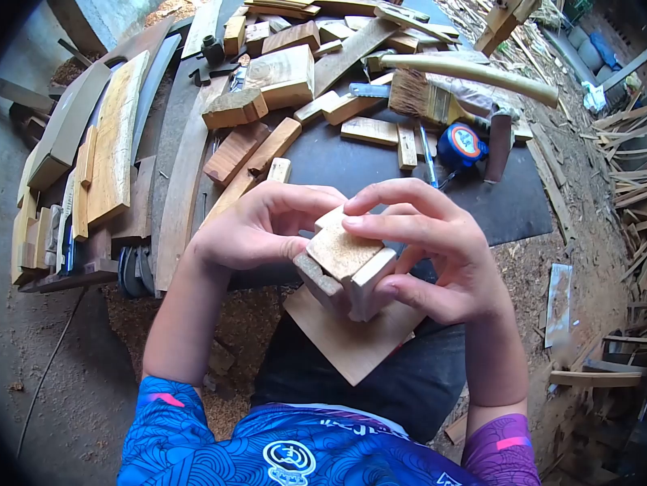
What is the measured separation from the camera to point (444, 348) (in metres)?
0.501

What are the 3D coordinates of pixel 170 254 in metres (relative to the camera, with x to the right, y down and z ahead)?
(-0.201, 0.013, 0.282)

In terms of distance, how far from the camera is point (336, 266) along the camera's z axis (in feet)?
0.487

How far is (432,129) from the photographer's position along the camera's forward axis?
0.301 metres

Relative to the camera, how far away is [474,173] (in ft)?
1.014

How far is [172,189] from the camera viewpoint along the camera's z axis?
0.960 ft

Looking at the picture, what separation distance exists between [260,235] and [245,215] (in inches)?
0.84

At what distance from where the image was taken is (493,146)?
27.1cm

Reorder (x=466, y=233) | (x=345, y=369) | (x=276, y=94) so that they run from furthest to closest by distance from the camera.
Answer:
1. (x=276, y=94)
2. (x=345, y=369)
3. (x=466, y=233)

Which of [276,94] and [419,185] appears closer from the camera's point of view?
[419,185]

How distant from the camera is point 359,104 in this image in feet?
0.978

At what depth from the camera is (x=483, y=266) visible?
14.9 cm

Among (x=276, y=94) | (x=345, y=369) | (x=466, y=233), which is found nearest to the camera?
(x=466, y=233)

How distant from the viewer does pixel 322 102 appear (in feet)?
0.978

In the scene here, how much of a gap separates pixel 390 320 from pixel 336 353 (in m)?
0.061

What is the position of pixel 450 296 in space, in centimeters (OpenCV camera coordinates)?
(8.9, 3.8, 15.6)

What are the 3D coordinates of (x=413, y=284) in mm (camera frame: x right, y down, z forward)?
(60, 27, 155)

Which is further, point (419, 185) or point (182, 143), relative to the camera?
point (182, 143)

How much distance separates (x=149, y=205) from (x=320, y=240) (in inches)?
11.66

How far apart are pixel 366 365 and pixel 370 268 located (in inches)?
4.52

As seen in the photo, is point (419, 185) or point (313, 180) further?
point (313, 180)

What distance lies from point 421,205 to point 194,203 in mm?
278

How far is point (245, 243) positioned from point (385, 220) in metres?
0.111
